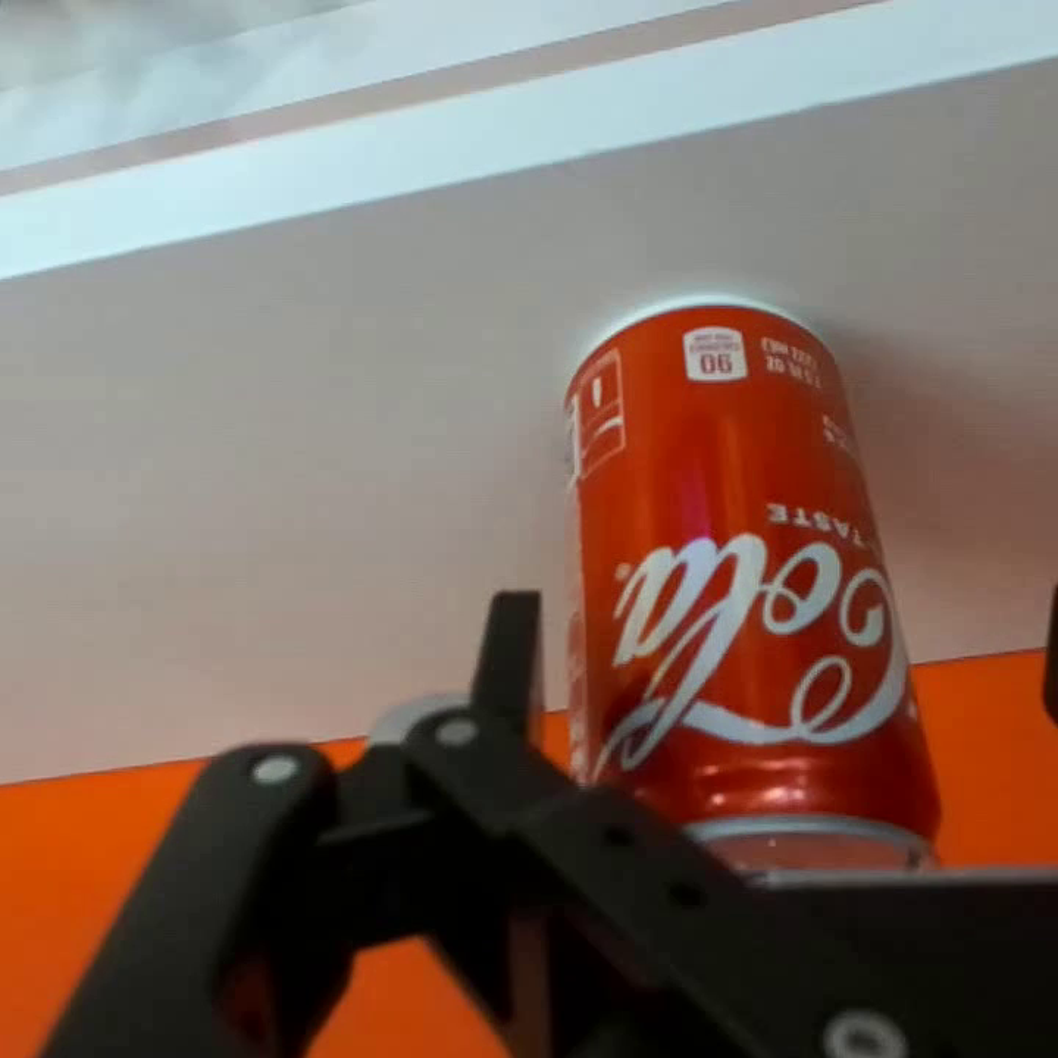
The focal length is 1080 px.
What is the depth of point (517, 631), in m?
0.145
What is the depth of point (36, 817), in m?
0.367
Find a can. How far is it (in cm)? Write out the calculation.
Pixel: (736, 587)
Opposite edges: (578, 592), (891, 587)
Size in the image = √((891 − 578)² + (592 − 587)²) = 313 px
True size ≈ 5.2 cm
Distance from the camera = focal length × true size ÷ size in the image = 1080 × 5.2 ÷ 313 = 17.9 cm
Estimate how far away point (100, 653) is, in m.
0.303
